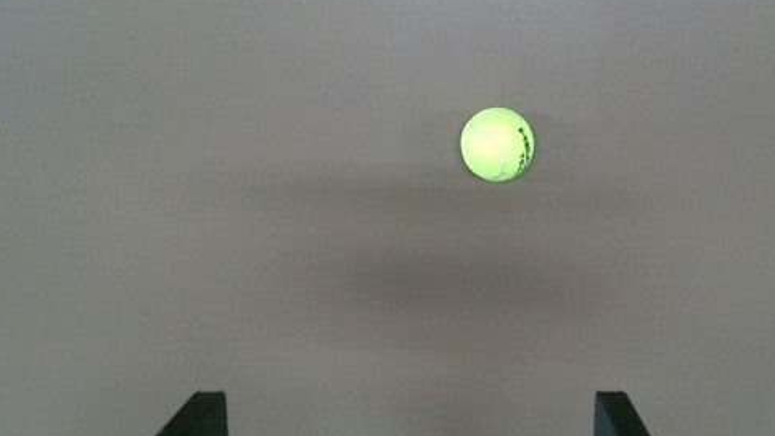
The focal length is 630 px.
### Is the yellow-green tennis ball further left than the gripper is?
No

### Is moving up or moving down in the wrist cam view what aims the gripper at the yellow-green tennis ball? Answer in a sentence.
It has to go up to point at the yellow-green tennis ball.

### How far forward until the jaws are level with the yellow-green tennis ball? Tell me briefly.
38.6 centimeters or so.

